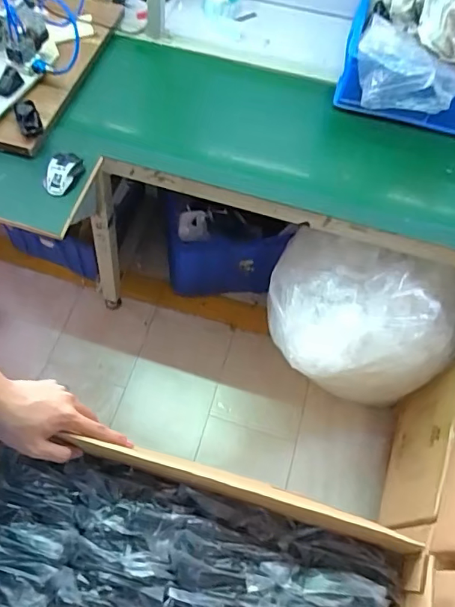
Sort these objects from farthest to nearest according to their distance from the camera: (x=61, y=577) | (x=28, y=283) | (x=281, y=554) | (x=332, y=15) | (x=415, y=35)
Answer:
(x=28, y=283) → (x=332, y=15) → (x=415, y=35) → (x=281, y=554) → (x=61, y=577)

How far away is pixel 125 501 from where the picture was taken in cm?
54.2

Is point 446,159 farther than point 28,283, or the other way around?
point 28,283

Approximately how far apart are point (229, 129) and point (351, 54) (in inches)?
12.90

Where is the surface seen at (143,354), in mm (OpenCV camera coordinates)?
(-307, 185, 1712)

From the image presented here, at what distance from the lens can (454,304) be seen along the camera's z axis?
139.1cm

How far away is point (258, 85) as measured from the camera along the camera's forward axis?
1.343 meters

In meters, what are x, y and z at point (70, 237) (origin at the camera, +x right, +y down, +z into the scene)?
(-0.536, -0.221, 1.593)

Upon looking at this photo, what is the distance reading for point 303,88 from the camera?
4.425 feet

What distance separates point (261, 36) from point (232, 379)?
105.9 cm

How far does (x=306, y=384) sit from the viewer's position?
167.1 centimetres

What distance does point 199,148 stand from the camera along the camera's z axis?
131.5 cm

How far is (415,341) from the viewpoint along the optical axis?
1.237 m

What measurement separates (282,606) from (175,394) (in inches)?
46.40

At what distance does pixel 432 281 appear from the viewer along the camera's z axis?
1.326m

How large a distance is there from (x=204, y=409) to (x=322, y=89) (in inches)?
40.53

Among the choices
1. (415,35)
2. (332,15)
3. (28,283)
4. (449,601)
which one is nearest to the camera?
(449,601)

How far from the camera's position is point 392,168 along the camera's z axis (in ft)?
4.251

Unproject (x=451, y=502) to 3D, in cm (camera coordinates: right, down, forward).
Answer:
(46.7, 42.5, 107.3)

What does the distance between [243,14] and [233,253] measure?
0.694 m

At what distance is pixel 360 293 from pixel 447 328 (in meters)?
0.248

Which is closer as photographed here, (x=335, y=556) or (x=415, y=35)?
(x=335, y=556)

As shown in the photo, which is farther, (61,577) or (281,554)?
(281,554)
